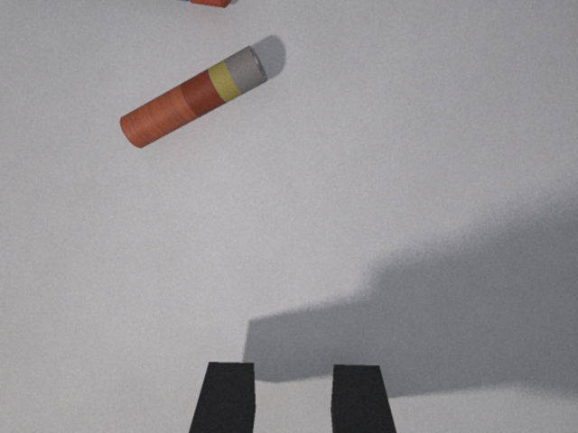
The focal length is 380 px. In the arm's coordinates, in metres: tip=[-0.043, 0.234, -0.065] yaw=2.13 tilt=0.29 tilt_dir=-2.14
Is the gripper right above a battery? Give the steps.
Battery: pixel (194, 97)
Where the gripper would land: (296, 369)
Error right in the picture ≈ -0.030 m
Error up in the picture ≈ 0.085 m
Picture right, in the arm's axes = (cos(yaw), sin(yaw)) = (cos(2.13), sin(2.13)) = (-0.531, 0.848)
Picture up, in the arm's axes = (-sin(yaw), cos(yaw)) = (-0.848, -0.531)
Move = error right × picture right + error up × picture up = -0.030 × (-0.531, 0.848) + 0.085 × (-0.848, -0.531) = (-0.056, -0.071) m
Goal = tip + move = (-0.043, 0.234) + (-0.056, -0.071) = (-0.099, 0.163) m
Length of the move = √((-0.056)² + (-0.071)²) = 0.090 m
Lined up (within 0.02 m)? 0.090 ≥ 0.02, so no
